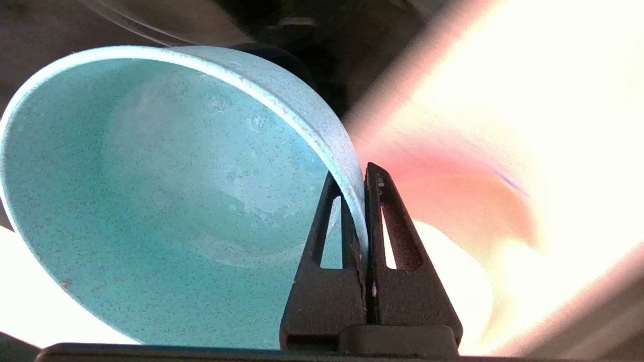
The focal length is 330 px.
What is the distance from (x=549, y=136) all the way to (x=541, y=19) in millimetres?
85

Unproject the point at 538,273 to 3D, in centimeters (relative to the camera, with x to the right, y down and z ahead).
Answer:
(19.9, 8.1, 29.8)

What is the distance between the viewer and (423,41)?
0.207 meters

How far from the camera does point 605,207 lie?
0.282 meters

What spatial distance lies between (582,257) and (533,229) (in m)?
0.073

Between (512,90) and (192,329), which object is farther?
(512,90)

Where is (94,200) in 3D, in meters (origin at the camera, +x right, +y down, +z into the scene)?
(-0.105, 0.007, 0.149)

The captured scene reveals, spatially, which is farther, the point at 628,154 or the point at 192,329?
the point at 628,154

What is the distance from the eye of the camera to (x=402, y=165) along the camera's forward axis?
0.234 m

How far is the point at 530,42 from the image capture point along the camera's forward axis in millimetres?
219

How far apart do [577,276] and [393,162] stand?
23.2cm

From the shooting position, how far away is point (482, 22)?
0.208 m

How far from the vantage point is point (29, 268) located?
23.4 centimetres

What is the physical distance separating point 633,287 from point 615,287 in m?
0.023

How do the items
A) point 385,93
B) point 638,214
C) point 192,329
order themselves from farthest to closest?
point 638,214 → point 385,93 → point 192,329

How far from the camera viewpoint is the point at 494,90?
226 mm

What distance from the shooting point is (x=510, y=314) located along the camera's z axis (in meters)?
0.313

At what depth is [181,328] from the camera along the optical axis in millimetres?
160

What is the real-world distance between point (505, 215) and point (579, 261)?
110mm

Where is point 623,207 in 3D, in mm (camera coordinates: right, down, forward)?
(266, 19, 285)

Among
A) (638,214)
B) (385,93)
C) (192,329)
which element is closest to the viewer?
(192,329)

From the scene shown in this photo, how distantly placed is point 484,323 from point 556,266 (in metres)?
0.085
